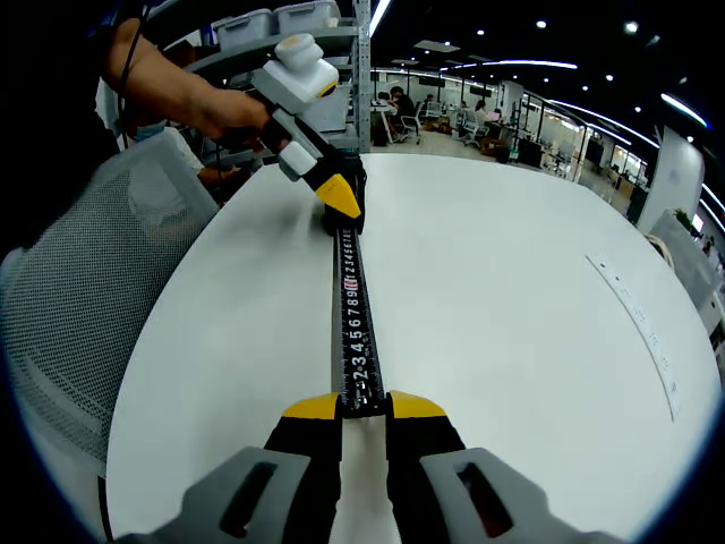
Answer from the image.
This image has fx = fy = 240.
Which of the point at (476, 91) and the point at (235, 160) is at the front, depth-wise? The point at (235, 160)
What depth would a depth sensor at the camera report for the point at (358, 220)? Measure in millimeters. 254 mm
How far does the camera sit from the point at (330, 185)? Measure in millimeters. 210 mm
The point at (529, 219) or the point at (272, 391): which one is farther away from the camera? The point at (529, 219)
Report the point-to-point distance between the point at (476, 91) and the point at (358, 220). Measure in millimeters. 6496 mm
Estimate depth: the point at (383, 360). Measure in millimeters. 156 mm
